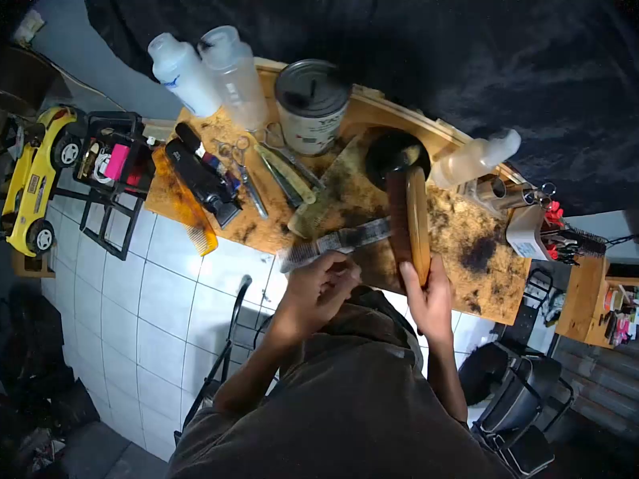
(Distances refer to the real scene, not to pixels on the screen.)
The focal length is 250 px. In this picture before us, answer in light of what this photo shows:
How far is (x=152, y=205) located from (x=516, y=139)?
559 millimetres

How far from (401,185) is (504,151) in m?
0.139

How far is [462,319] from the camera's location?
125.5cm

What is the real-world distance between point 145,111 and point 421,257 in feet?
3.064

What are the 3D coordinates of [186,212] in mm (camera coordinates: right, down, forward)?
(-216, -45, 358)

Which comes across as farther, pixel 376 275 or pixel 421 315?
pixel 376 275

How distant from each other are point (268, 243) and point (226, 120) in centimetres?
23.1

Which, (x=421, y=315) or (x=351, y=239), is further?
(x=351, y=239)

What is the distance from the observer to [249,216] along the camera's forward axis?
0.370 metres

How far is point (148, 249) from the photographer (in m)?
1.224

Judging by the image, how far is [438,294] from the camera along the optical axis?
286 mm

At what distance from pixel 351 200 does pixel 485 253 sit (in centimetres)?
27.7

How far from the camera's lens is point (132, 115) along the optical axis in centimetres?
58.8

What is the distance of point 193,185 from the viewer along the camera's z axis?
0.327 metres

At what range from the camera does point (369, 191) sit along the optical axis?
38.3 cm

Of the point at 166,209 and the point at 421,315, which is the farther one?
the point at 166,209

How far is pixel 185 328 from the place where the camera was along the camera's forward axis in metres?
1.229

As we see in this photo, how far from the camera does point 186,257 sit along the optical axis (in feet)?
4.103

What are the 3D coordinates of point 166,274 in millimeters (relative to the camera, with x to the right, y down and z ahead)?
(-906, 203, 1234)

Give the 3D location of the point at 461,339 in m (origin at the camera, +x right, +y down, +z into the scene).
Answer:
(0.906, 0.635, 1.282)

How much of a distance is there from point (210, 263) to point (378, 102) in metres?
1.251
